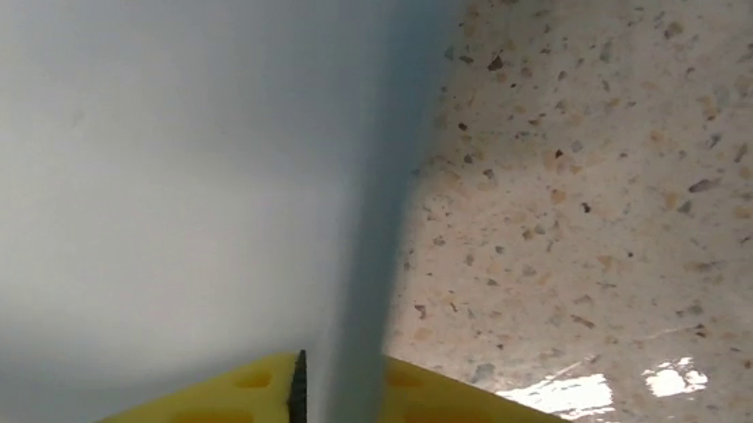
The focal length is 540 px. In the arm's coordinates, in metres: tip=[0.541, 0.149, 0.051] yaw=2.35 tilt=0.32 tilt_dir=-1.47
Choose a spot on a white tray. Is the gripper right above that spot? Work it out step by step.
White tray: at (127, 94)
Where the gripper would land: (365, 283)
Offset right in the picture ≈ -0.061 m
Offset up in the picture ≈ 0.045 m
Picture right, in the arm's axes = (cos(yaw), sin(yaw)) = (cos(2.35), sin(2.35)) = (-0.703, 0.711)
Picture up, in the arm's axes = (-sin(yaw), cos(yaw)) = (-0.711, -0.703)
Move = offset right * picture right + offset up * picture up = -0.061 * (-0.703, 0.711) + 0.045 * (-0.711, -0.703) = (0.011, -0.075) m
New position = tip + move = (0.541, 0.149) + (0.011, -0.075) = (0.552, 0.074) m
Length of the move = sqrt(0.011^2 + (-0.075)^2) = 0.076 m
Lined up (within 0.02 m)? 0.076 >= 0.02, so no
